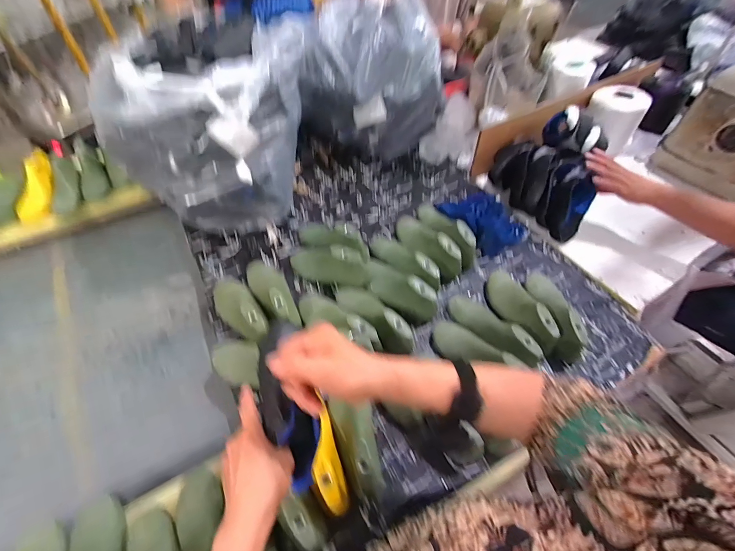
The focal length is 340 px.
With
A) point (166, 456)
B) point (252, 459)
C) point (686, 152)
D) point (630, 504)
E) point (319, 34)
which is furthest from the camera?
point (686, 152)

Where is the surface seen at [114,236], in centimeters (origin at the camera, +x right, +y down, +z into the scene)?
(-68.2, -10.5, 91.5)

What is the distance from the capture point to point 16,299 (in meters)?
0.800

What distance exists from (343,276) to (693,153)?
3.560ft

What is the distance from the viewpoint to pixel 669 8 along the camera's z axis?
4.213ft

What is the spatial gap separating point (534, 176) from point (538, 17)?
53.4cm

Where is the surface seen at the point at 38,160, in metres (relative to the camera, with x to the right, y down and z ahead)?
(-0.862, -0.302, 0.889)

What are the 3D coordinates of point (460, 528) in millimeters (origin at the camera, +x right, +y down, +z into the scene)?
(73, 198, 265)

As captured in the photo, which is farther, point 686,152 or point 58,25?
point 58,25

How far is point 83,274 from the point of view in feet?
2.766

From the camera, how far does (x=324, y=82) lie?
0.855 meters

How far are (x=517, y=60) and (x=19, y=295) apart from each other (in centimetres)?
134.4

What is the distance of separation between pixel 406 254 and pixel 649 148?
35.08 inches

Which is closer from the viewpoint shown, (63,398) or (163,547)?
(163,547)

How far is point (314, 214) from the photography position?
906 mm

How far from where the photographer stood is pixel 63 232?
0.899m

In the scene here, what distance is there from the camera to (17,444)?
2.097 feet

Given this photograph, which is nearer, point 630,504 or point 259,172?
point 630,504

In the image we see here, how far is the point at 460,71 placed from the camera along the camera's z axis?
1242 mm

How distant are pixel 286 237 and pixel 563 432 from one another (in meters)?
0.717

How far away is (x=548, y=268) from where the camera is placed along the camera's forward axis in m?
0.814

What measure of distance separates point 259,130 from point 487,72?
615mm

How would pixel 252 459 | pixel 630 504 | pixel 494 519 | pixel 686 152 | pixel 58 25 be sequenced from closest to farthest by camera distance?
pixel 630 504
pixel 494 519
pixel 252 459
pixel 686 152
pixel 58 25
